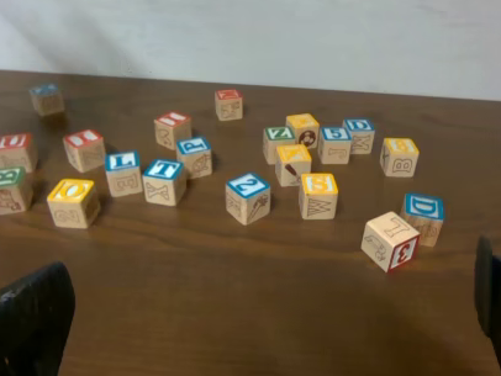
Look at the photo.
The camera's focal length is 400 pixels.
Input: For a loop over y counting up from 0 in top-left-origin pixel coordinates, which is reached first, the yellow-faced cube seen at (400,153) or the wooden cube seen at (389,245)?
Output: the yellow-faced cube
Input: If the wooden cube seen at (389,245) swapped spots with whatever lies at the centre of the frame, would the centre item head left or right?
Output: right
